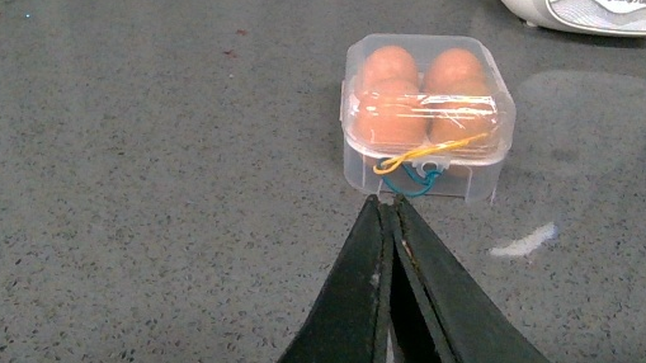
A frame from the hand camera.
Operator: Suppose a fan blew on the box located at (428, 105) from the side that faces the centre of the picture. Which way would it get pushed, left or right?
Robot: right
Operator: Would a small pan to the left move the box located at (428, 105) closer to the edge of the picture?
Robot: yes
